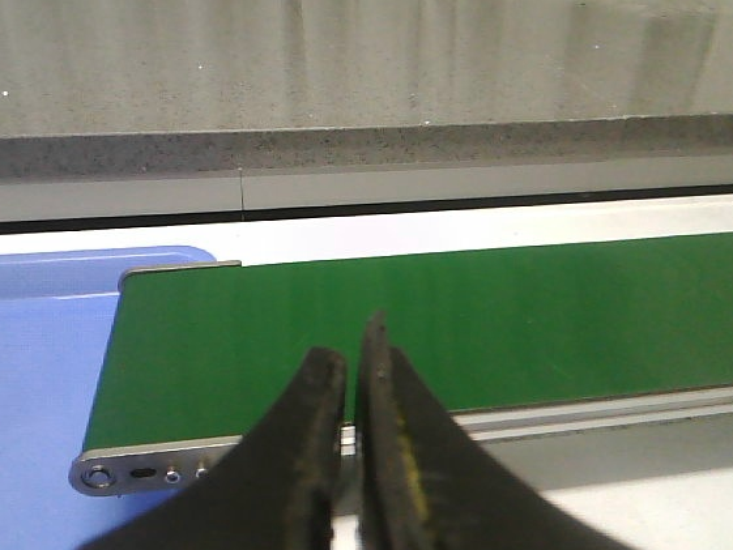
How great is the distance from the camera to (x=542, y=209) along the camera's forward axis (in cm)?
66.3

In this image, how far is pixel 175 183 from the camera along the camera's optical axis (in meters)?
0.59

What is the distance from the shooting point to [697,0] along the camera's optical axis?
1.14 metres

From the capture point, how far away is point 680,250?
1.561 ft

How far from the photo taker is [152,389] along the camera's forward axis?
1.120 feet

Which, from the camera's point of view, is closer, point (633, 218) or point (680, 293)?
point (680, 293)

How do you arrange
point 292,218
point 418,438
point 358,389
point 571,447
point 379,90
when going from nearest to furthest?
point 418,438 → point 358,389 → point 571,447 → point 292,218 → point 379,90

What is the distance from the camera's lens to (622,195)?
68.9cm

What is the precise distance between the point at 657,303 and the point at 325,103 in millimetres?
374

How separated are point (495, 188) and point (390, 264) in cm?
25.0

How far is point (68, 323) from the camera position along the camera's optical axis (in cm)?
47.8

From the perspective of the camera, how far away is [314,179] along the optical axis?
614 millimetres

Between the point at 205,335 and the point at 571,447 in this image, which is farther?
the point at 571,447

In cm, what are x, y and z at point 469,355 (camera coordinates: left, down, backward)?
(-5.9, 4.6, -37.1)

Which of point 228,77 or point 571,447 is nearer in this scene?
point 571,447

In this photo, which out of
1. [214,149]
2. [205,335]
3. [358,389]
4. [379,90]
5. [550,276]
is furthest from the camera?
[379,90]

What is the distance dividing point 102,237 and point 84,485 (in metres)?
0.33

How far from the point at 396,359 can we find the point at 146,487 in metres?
0.25

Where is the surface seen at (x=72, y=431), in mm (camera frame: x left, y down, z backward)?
(179, 95, -395)

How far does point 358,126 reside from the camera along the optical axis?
599 mm

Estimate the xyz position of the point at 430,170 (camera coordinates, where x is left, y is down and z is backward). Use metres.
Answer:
(-0.063, -0.103, -0.628)

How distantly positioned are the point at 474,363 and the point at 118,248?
1.015 feet

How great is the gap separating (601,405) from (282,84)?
0.49 m
